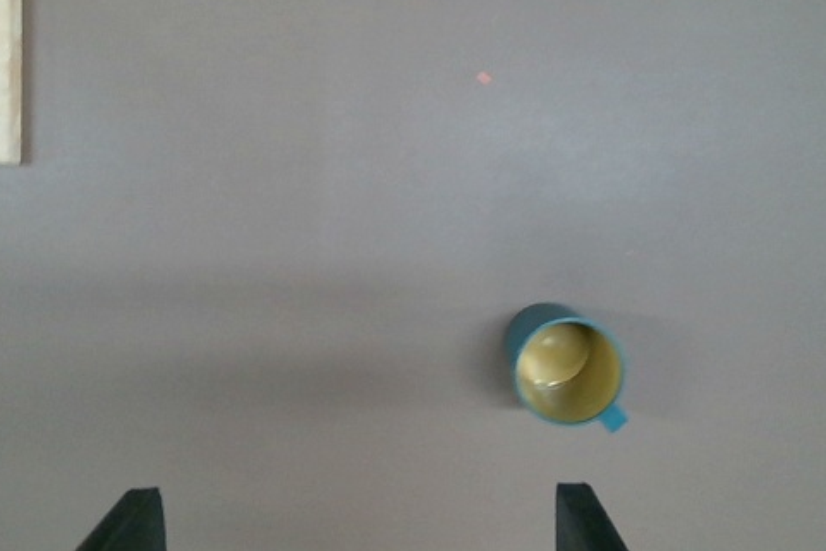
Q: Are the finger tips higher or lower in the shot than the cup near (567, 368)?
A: lower
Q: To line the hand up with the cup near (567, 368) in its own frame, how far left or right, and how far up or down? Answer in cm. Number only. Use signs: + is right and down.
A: (15.6, 8.6)
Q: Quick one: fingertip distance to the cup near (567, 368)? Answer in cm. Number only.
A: 44.3
